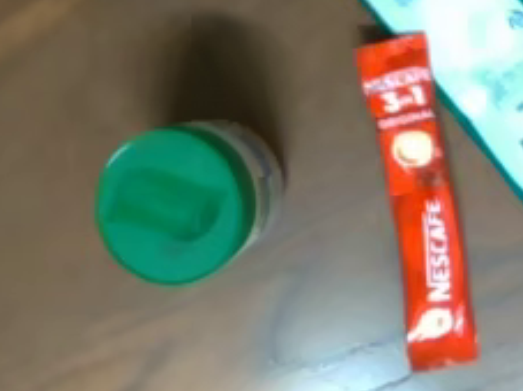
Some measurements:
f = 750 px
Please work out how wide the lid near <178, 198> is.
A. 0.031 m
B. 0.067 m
B.
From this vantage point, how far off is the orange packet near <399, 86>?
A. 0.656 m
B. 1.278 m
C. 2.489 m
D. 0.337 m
D.
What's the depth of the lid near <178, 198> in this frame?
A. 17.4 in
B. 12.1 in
B.
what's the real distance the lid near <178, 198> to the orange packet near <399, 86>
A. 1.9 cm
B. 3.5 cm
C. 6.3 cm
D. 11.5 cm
D.
